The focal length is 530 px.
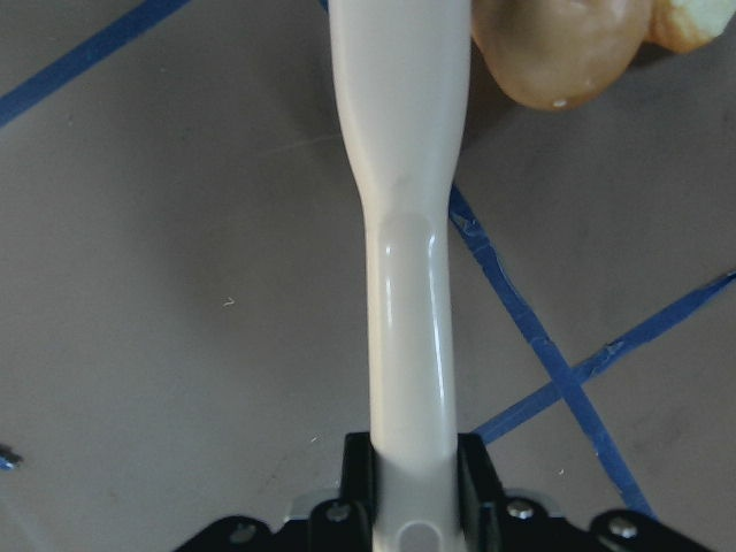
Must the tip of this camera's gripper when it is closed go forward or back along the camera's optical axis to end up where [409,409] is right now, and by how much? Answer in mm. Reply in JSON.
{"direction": "back", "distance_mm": 20}

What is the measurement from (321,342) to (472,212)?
3.48 inches

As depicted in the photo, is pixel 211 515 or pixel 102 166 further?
pixel 211 515

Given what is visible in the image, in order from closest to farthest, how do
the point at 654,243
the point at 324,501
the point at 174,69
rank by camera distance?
1. the point at 324,501
2. the point at 174,69
3. the point at 654,243

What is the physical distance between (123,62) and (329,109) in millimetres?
85

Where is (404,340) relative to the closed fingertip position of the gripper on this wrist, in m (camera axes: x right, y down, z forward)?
(-0.003, -0.041, -0.018)

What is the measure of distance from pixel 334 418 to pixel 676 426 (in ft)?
0.533

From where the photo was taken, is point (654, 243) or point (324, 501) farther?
point (654, 243)

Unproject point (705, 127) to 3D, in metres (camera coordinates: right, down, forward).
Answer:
(0.144, -0.064, 0.230)

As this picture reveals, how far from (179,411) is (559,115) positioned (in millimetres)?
209

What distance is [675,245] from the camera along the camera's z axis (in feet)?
0.785

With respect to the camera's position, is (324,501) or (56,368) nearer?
(324,501)

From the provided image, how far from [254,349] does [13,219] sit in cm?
11.3

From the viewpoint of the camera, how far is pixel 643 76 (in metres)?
0.224

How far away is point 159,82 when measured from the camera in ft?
0.714

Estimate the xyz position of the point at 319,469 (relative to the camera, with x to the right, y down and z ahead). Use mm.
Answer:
(-25, 90, 246)

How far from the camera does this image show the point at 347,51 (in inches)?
5.87

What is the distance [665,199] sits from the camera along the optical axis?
0.236m

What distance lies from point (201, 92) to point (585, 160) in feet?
0.543

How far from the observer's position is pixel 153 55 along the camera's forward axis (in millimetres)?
216

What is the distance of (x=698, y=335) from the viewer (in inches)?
9.70

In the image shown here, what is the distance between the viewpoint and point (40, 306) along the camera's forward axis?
0.227 metres

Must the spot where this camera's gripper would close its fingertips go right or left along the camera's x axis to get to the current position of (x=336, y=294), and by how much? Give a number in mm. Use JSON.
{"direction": "left", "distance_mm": 28}

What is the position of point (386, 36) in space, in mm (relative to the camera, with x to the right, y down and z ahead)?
(4, -65, 145)

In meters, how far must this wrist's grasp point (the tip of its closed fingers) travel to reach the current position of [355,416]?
0.089

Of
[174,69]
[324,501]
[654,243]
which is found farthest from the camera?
[654,243]

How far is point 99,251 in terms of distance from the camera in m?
0.225
